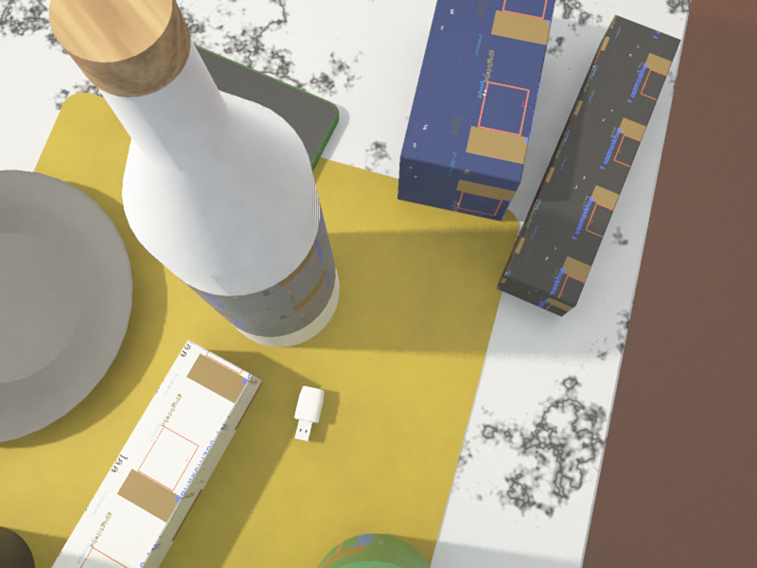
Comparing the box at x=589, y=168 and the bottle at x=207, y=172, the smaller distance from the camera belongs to the bottle.
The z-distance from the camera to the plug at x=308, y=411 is 17.1 in.
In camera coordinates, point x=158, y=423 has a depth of 15.9 in.
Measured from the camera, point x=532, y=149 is 19.2 in away.
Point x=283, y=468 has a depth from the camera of 17.3 in.
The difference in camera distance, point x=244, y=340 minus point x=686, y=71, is -37.8 in.
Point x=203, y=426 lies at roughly 15.9 in from the camera.
